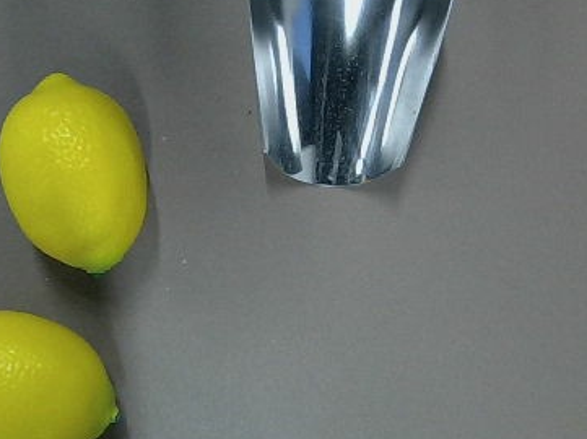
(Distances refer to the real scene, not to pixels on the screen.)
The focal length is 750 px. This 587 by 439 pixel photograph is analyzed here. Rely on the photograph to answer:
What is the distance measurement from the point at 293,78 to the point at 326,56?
1.9cm

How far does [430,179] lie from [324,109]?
69 millimetres

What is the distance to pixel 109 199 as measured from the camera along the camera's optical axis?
330 millimetres

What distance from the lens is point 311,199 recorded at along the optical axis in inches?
15.30

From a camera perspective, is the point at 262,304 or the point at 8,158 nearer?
the point at 8,158

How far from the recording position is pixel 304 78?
0.365 metres

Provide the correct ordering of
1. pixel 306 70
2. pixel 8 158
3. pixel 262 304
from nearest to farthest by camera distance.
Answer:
pixel 8 158 → pixel 306 70 → pixel 262 304

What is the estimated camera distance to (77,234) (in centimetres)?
32.8

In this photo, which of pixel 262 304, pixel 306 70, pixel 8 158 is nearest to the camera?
pixel 8 158

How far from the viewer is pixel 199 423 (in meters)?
0.388

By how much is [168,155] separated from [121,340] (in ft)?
0.324

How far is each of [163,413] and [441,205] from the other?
0.591ft

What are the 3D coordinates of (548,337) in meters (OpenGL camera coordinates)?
(0.133, -0.062, -0.397)

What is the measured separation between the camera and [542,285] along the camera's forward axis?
1.299 ft

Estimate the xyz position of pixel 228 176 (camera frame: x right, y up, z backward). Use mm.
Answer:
(-34, 22, -386)

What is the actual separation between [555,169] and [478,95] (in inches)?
2.19

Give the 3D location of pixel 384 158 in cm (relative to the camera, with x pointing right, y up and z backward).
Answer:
(4.5, 3.0, -37.3)

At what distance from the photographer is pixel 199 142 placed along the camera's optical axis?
385 millimetres

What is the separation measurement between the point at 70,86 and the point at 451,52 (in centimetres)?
19.1

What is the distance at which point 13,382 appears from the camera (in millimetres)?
328

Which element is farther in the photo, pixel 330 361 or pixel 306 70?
pixel 330 361

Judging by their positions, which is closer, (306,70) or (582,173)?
(306,70)

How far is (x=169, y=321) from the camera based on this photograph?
0.386 m
